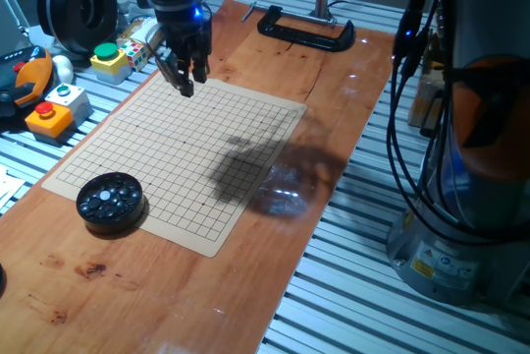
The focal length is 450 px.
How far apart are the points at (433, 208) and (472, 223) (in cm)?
5.8
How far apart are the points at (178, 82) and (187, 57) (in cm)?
4.5
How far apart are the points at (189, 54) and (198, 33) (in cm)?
4.4
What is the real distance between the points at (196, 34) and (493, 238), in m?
0.574
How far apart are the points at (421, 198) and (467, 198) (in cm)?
7.0
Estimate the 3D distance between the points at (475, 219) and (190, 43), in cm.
53.3
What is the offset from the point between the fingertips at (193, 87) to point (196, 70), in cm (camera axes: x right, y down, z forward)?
0.5, -3.2, 0.1
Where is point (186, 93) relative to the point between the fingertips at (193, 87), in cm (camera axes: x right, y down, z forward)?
-0.9, 1.8, -2.7
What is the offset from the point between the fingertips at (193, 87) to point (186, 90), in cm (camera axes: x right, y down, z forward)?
-0.8, 1.3, -3.1
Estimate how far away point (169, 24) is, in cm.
72.0
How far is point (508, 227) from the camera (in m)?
0.656
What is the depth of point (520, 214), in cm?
65.7
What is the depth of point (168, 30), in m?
0.730
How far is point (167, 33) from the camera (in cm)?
73.6
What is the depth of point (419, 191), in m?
0.720
